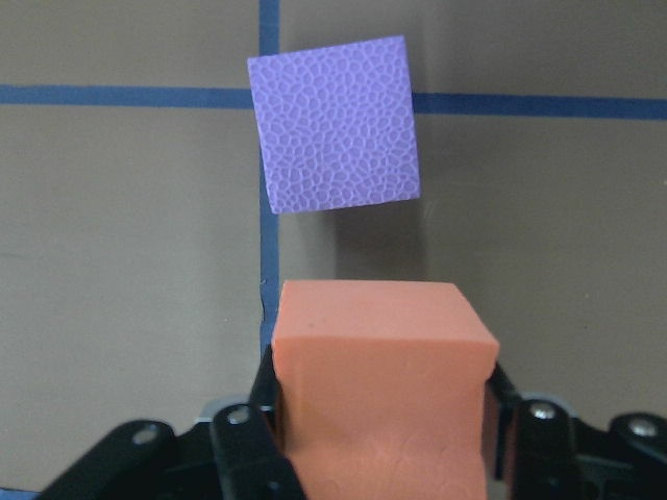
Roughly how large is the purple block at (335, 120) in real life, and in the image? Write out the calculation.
Physical size ≈ 5.8 cm
Edge pixels: (325, 48), (347, 207)
Size in pixels = sqrt((347 - 325)^2 + (207 - 48)^2) = 161 px
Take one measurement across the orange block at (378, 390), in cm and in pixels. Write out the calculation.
Physical size ≈ 5.3 cm
Edge pixels: (282, 390), (483, 390)
Size in pixels = 483 - 282 = 201 px
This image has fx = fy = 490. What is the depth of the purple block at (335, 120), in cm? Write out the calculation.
Depth = focal length * physical size / size in pixels = 490 * 5.8 / 161 = 17.7 cm
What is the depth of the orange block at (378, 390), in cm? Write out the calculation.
Depth = focal length * physical size / size in pixels = 490 * 5.3 / 201 = 12.9 cm
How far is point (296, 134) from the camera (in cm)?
18.1
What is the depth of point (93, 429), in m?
0.289
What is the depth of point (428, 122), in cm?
24.2
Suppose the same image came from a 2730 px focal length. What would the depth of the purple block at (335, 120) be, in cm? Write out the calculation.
Depth = focal length * physical size / size in pixels = 2730 * 5.8 / 161 = 98.3 cm
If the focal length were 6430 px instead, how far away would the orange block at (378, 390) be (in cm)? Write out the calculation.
Depth = focal length * physical size / size in pixels = 6430 * 5.3 / 201 = 169.5 cm
